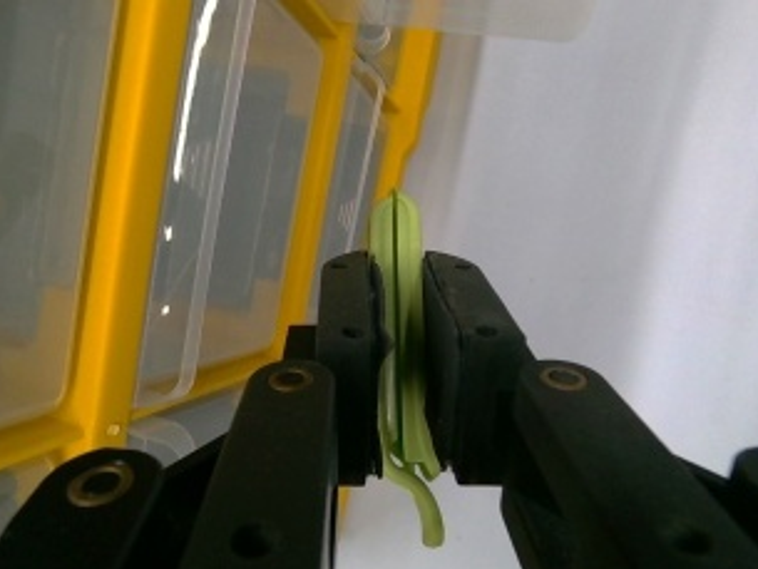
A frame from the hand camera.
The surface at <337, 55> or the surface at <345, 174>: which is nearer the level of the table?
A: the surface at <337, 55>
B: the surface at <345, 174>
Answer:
B: the surface at <345, 174>
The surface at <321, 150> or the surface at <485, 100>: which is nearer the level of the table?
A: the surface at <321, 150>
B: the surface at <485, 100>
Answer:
B: the surface at <485, 100>
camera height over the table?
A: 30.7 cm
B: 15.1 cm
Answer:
A: 30.7 cm
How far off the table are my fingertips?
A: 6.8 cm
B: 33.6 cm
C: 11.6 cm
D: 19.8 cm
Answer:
D: 19.8 cm
